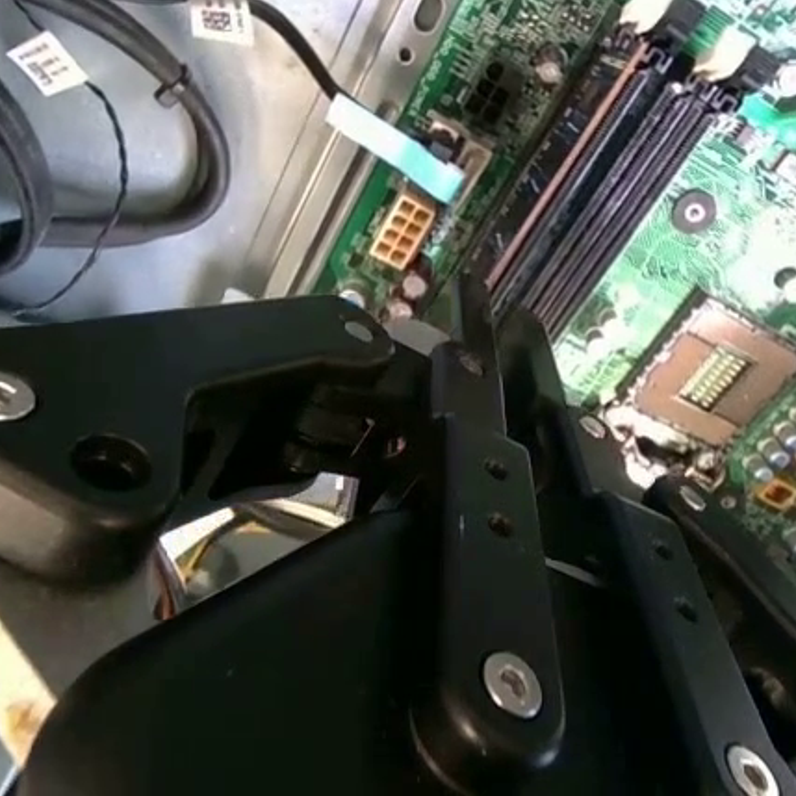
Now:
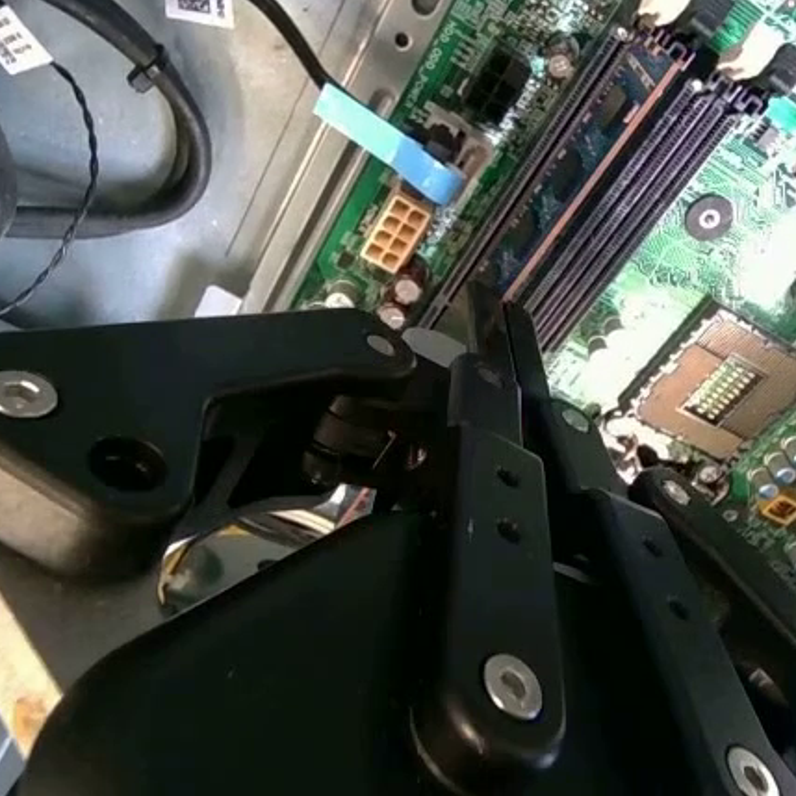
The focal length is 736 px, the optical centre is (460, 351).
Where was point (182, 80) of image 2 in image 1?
[204, 96]
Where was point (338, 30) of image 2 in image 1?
[346, 47]
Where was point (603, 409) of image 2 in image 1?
[603, 399]
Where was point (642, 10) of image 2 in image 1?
[623, 19]
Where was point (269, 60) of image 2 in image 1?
[284, 76]
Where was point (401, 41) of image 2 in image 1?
[405, 56]
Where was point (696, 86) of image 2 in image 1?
[676, 88]
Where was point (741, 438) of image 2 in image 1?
[735, 425]
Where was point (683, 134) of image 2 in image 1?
[666, 133]
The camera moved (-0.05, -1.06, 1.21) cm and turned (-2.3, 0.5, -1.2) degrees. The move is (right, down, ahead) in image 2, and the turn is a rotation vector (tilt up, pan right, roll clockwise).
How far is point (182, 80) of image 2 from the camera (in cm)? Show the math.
Match in image 1: (204, 96)
Lens distortion: small
With the camera's turn undone = (204, 96) rotated by (2.3, -0.5, 1.2) degrees = (199, 56)
Shift in y = 56 - 80 = -24 px
Pixels from centre = 56 - 351 = -295 px
Depth = (focal length * move down - pixels from centre * move ahead) / shift = (736 * (-1.06) - (-295) * 1.21) / (-24) = (-780.16 - (-356.95)) / (-24) = -423.21 / (-24) = 17.6 cm
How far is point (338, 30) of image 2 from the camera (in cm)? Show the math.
Match in image 1: (346, 47)
Lens distortion: small
With the camera's turn undone = (346, 47) rotated by (2.3, -0.5, 1.2) degrees = (344, 9)
Shift in y = 9 - 30 = -21 px
Pixels from centre = 9 - 351 = -342 px
Depth = (focal length * move down - pixels from centre * move ahead) / shift = (736 * (-1.06) - (-342) * 1.21) / (-21) = (-780.16 - (-413.82)) / (-21) = -366.34 / (-21) = 17.4 cm
